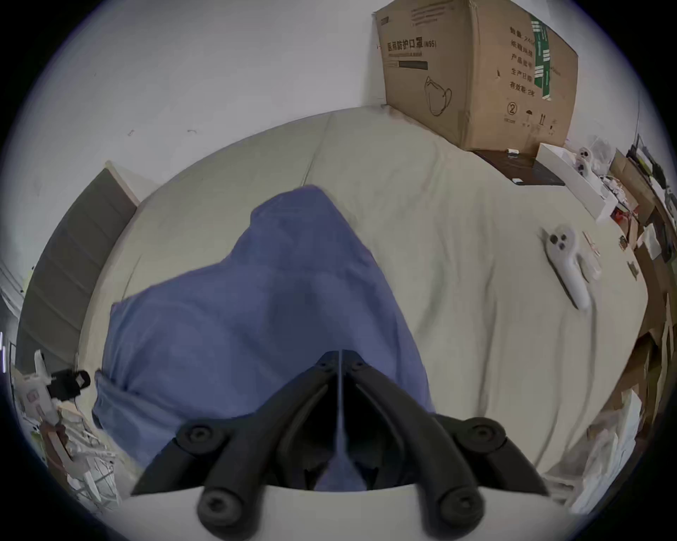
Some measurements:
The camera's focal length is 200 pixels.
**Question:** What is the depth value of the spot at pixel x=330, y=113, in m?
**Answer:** 0.685

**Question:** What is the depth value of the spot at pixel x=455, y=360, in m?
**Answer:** 0.161

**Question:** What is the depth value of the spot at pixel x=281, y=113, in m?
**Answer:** 0.704

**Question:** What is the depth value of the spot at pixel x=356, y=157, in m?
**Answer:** 0.394

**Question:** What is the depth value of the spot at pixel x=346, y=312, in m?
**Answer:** 0.198

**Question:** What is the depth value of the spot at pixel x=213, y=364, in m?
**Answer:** 0.191

